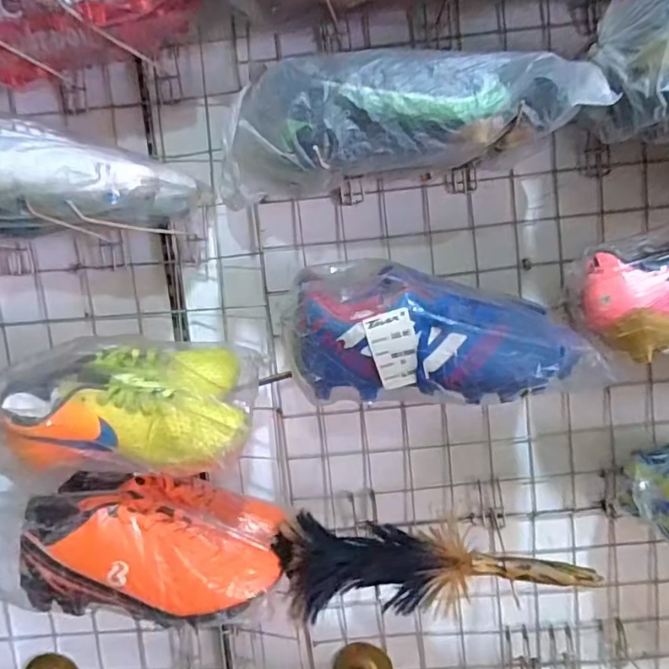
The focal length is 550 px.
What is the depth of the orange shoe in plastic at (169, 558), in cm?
56.8
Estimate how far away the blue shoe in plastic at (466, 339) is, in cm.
52.5
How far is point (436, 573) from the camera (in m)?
0.523
